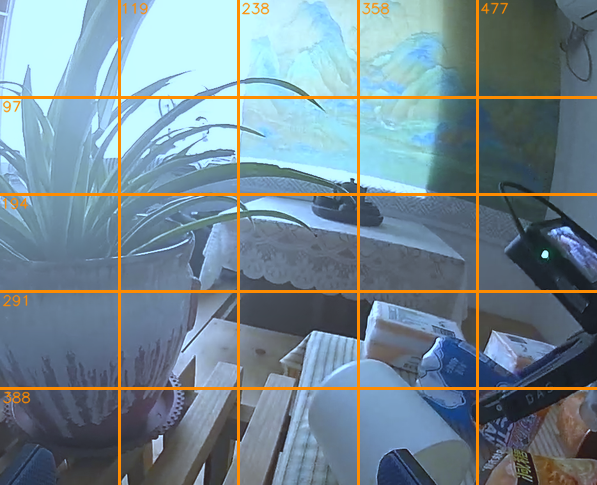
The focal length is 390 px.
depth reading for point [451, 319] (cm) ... 104
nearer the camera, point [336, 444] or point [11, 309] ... point [11, 309]
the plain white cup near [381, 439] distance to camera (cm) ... 18
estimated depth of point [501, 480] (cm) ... 15
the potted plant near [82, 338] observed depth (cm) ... 18
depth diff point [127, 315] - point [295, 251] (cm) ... -89
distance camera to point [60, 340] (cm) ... 17
